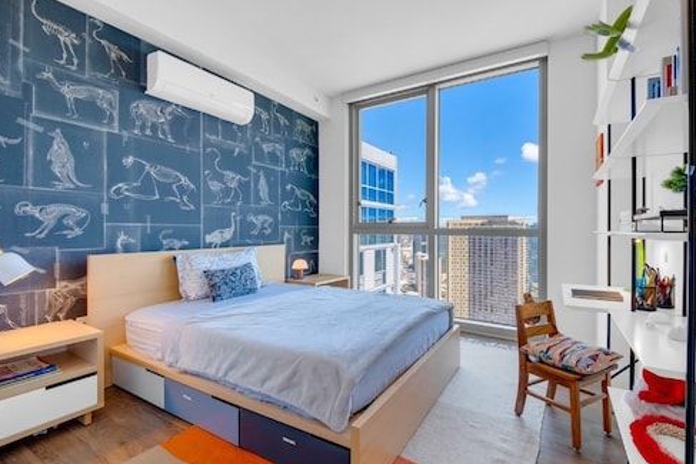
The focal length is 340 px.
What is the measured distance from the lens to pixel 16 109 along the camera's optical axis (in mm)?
2352

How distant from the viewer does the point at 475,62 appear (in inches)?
134

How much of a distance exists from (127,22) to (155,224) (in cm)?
152

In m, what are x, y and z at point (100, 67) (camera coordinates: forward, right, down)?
(2.74, -1.78, -1.21)

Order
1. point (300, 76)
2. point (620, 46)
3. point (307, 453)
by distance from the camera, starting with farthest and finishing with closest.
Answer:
1. point (300, 76)
2. point (307, 453)
3. point (620, 46)

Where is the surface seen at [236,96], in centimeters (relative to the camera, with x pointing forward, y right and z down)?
(341, -103, -129)

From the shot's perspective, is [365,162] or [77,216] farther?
[365,162]

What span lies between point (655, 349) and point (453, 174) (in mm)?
2991

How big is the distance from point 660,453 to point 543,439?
1.04 meters

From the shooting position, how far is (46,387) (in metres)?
2.03

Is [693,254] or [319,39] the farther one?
[319,39]

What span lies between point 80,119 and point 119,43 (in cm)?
69

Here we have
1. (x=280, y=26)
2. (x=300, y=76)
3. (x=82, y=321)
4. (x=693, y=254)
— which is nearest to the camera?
(x=693, y=254)

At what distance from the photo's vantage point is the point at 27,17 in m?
2.40

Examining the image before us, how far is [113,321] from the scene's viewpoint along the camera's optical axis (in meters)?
2.66

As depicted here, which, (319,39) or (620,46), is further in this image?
(319,39)

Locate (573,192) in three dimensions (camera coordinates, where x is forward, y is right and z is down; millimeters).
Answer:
(2969, 2117, -371)

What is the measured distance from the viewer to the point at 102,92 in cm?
274

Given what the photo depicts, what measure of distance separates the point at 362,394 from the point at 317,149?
3751 millimetres

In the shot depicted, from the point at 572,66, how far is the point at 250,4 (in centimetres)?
285

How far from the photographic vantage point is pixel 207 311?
8.18 feet

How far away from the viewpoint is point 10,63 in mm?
2336

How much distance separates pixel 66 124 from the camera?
2560mm
